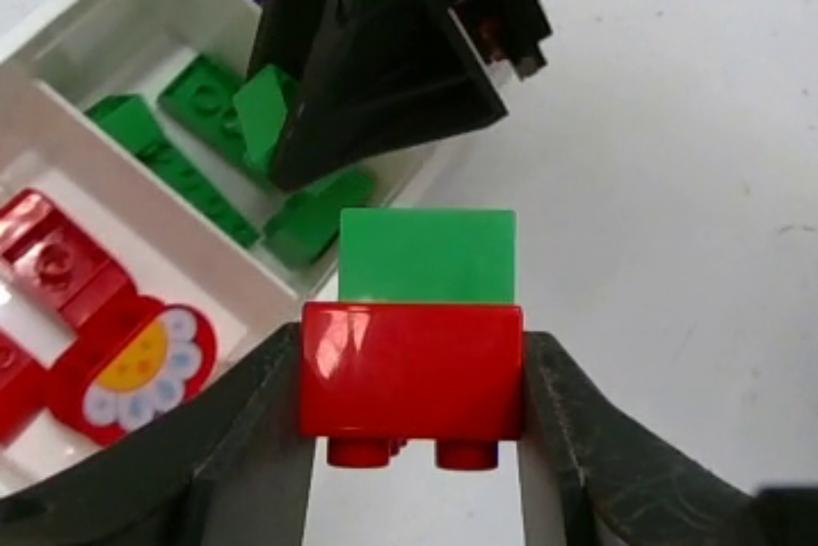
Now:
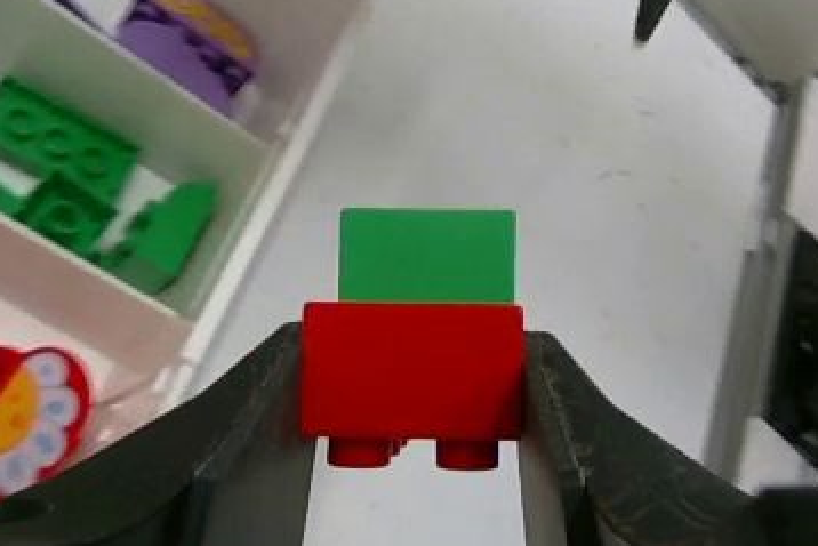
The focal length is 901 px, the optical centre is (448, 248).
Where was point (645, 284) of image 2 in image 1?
[810, 349]
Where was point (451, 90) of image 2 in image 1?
[632, 118]
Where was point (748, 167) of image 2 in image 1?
out of view
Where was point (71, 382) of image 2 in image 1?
[198, 340]
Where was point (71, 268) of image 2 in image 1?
[213, 238]
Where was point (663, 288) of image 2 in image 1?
out of view
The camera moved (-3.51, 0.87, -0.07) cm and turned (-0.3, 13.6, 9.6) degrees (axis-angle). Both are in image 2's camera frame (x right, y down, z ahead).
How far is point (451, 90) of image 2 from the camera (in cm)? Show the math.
In image 1: (632, 118)
Lens distortion: small
Without the rotation = (632, 118) rotated by (0.3, -13.6, -9.6) degrees = (393, 105)
Disparity in x = 393 - 451 = -58 px
Pixels from centre = 393 - 448 = -55 px
Depth = (focal length * move right - pixels from centre * move ahead) / disparity = (901 * (-3.51) - (-55) * (-0.07)) / (-58) = (-3162.51 - 3.85) / (-58) = -3166.36 / (-58) = 54.6 cm
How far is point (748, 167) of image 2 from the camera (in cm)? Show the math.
In image 1: out of view, so can't triangulate
Depth ≈ 73.7 cm
